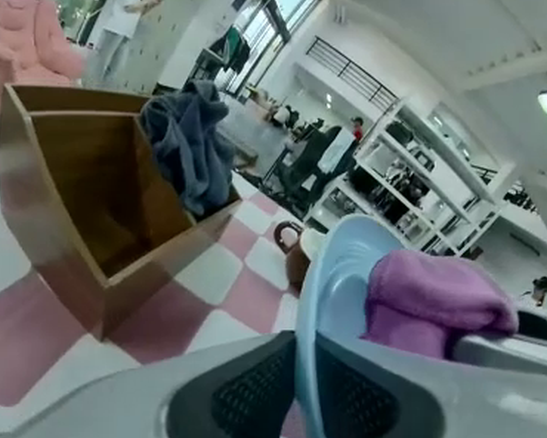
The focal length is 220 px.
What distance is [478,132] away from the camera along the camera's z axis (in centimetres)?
240.3

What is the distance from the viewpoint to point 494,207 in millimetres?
2165

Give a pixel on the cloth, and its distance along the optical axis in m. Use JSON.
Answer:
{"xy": [430, 296], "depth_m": 0.094}

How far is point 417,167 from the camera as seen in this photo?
2239mm

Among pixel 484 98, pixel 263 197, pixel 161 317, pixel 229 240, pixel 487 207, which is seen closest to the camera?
pixel 161 317

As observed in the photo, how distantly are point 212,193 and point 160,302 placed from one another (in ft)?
0.370

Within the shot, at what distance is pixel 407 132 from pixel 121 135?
2774 millimetres

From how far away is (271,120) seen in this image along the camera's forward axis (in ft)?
15.892

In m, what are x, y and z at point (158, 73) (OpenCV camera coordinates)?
(-1.575, -1.946, 2.586)

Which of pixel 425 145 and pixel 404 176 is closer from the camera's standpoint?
pixel 425 145

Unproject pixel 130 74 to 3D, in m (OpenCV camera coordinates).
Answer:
(-1.735, -1.707, 2.211)

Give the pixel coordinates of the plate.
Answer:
[321, 318]

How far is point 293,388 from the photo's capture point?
9.4cm

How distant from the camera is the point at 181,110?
7.51 inches

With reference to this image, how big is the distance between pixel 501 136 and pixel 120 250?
162.25 inches

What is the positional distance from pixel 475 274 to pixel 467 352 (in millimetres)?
44

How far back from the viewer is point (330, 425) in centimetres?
7.7

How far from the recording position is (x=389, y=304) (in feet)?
0.392

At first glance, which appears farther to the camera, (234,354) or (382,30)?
(382,30)
